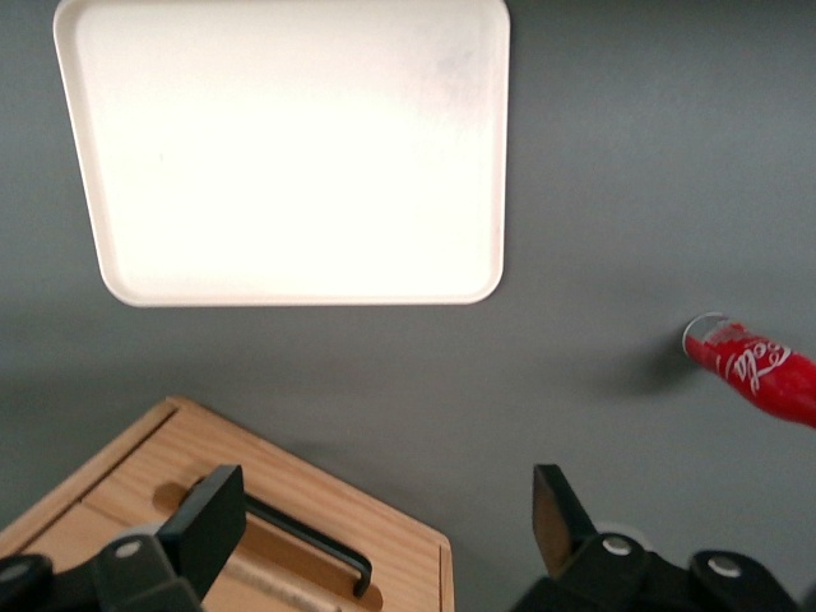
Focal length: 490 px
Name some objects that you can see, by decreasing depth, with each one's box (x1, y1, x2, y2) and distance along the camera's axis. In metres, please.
- white tray: [54, 0, 509, 306]; 0.437 m
- wooden box: [0, 398, 454, 612]; 0.399 m
- red Coca-Cola bottle: [682, 314, 816, 427]; 0.356 m

